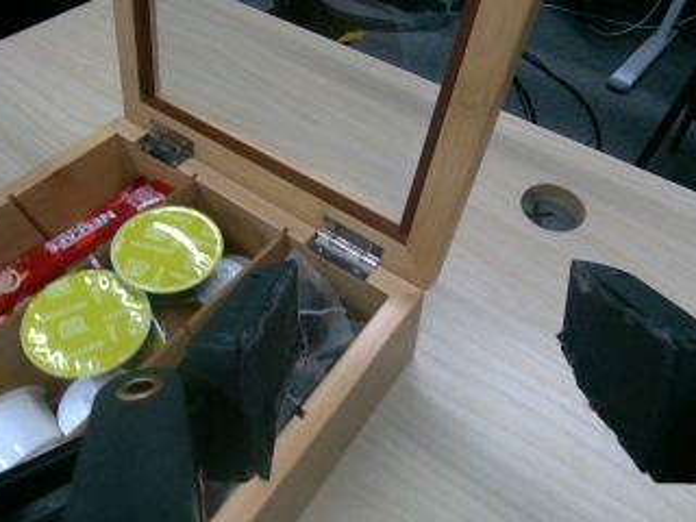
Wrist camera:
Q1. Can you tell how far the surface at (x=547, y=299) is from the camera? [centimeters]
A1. 30.7

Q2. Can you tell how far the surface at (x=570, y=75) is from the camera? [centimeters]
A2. 148.9

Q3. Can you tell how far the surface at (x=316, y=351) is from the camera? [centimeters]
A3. 23.5

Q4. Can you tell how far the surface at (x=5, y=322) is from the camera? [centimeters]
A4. 22.9

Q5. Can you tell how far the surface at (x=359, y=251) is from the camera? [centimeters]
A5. 24.4

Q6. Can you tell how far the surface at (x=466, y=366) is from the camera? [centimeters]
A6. 28.3

